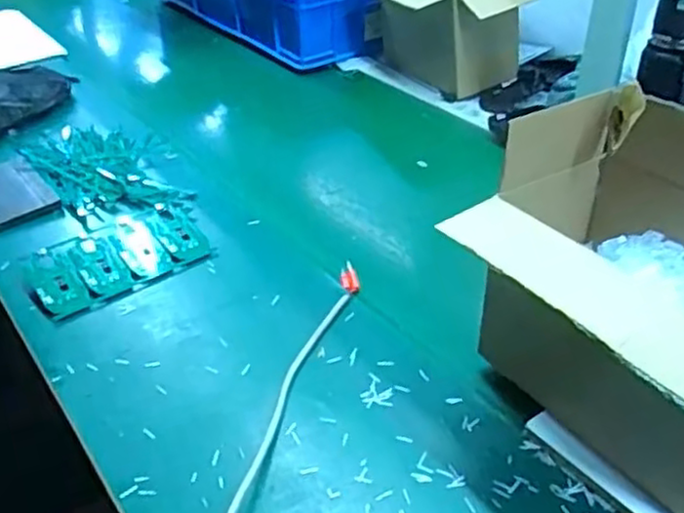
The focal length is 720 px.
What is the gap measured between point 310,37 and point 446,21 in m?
0.270

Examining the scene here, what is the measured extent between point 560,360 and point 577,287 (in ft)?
0.477

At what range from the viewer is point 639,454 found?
0.548 metres

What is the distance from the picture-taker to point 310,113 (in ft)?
4.024

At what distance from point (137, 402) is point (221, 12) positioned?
3.264 ft

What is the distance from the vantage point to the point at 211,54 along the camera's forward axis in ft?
4.438

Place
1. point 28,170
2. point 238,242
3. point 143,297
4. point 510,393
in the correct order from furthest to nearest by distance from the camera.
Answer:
point 28,170
point 238,242
point 143,297
point 510,393

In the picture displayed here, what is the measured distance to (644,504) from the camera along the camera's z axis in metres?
0.528

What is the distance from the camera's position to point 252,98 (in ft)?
4.139

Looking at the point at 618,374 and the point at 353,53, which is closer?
the point at 618,374

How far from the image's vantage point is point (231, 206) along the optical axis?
0.910 metres

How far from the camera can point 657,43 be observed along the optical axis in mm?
838

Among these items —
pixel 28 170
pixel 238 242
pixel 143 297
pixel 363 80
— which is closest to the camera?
pixel 143 297

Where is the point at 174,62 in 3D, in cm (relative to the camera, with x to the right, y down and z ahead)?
(-31.8, -36.7, 136.9)

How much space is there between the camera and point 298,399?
0.638 meters

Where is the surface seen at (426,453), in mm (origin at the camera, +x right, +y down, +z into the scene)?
(68, 158, 580)

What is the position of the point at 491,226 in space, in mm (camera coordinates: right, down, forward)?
(110, -22, 534)

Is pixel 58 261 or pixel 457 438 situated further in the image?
pixel 58 261

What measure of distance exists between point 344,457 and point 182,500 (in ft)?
0.427

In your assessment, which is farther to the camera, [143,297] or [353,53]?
[353,53]

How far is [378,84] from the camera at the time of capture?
4.038 ft

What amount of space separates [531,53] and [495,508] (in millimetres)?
882

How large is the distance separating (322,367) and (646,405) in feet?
0.903
